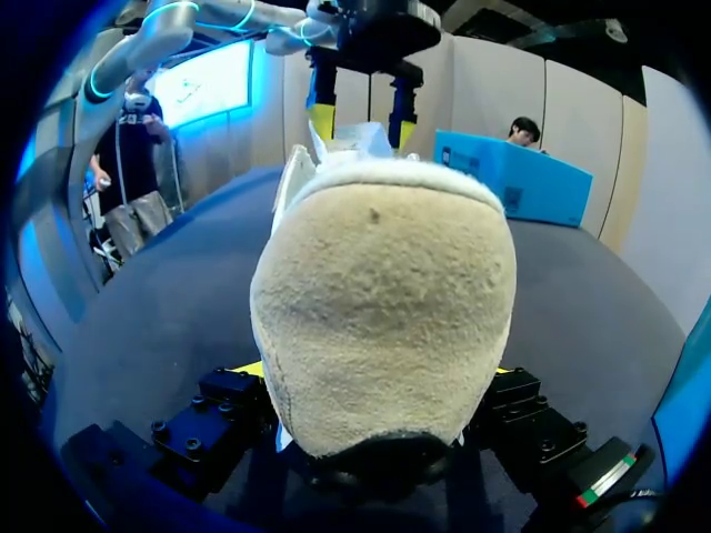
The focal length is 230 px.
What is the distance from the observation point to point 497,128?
1414 millimetres

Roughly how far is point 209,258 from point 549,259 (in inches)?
17.85

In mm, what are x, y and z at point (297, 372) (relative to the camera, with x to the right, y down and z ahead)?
(-19, 25, 54)

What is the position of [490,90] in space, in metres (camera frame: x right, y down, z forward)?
(0.949, -1.445, 1.239)

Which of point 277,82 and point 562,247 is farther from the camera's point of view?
point 277,82

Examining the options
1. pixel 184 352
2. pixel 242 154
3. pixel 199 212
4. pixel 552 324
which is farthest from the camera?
pixel 242 154

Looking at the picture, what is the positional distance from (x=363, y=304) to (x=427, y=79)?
192.6 centimetres

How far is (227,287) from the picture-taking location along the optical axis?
0.197 m

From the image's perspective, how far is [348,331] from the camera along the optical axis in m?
0.051

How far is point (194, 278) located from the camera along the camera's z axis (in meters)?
0.206

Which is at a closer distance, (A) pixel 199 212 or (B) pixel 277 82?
(A) pixel 199 212

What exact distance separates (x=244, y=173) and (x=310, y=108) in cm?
72.1

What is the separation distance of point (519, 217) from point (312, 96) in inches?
16.04

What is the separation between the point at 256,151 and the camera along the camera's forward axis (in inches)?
63.65

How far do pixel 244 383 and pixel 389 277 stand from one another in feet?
0.200

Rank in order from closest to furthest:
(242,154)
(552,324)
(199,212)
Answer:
(552,324)
(199,212)
(242,154)

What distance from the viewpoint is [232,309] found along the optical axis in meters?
0.174

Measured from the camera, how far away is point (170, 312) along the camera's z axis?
16.0cm

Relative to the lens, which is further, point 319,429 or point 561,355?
point 561,355

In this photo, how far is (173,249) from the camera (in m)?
0.260

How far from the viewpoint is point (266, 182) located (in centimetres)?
55.6

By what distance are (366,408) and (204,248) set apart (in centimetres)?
31.3

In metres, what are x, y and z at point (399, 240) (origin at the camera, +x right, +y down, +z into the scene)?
(0.006, -0.007, 0.049)
